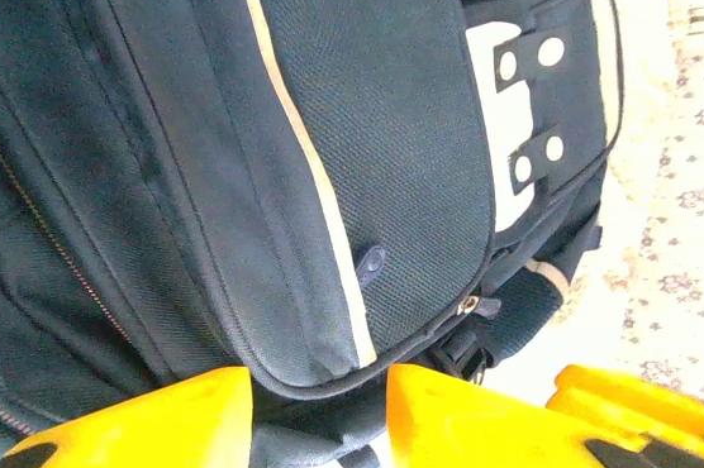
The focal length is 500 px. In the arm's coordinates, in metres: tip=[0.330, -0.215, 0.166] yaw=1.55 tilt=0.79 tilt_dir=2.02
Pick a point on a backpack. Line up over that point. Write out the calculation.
Backpack: pixel (291, 142)
Going straight down, the gripper lands at: (142, 295)
Offset right in the picture ≈ 0.050 m
Offset up in the picture ≈ 0.045 m
Picture right, in the arm's axes = (cos(yaw), sin(yaw)) = (cos(1.55), sin(1.55)) = (0.021, 1.000)
Picture up, in the arm's axes = (-sin(yaw), cos(yaw)) = (-1.000, 0.021)
Move = offset right × picture right + offset up × picture up = 0.050 × (0.021, 1.000) + 0.045 × (-1.000, 0.021) = (-0.044, 0.051) m
New position = tip + move = (0.330, -0.215) + (-0.044, 0.051) = (0.286, -0.164) m
Length of the move = √((-0.044)² + 0.051²) = 0.067 m
Lined up already (within 0.02 m)? 0.067 ≥ 0.02, so no
